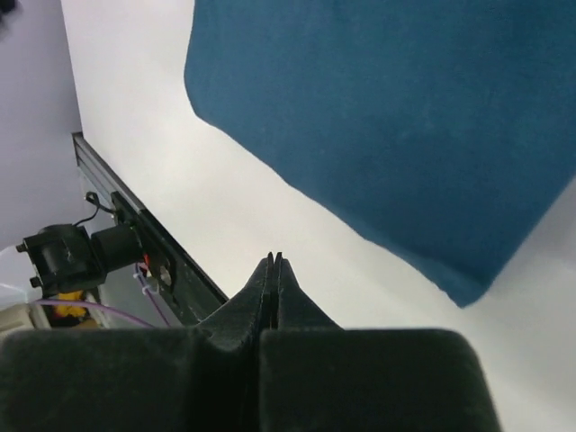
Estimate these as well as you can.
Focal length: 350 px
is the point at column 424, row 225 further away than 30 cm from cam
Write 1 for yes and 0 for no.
0
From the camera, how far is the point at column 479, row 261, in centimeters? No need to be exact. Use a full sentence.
The point at column 479, row 261 sits 15 cm from the camera.
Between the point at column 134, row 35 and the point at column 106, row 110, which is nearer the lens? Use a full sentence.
In the depth comparison of the point at column 106, row 110 and the point at column 134, row 35, the closer one is the point at column 134, row 35.
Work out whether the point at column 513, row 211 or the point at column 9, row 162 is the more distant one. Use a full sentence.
Of the point at column 513, row 211 and the point at column 9, row 162, the more distant from the viewpoint is the point at column 9, row 162.
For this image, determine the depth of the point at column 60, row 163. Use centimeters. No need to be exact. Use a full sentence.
The point at column 60, row 163 lies at roughly 69 cm from the camera.
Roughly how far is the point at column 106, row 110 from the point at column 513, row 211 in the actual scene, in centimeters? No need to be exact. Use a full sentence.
The 3D distance between the point at column 106, row 110 and the point at column 513, row 211 comes to 52 cm.
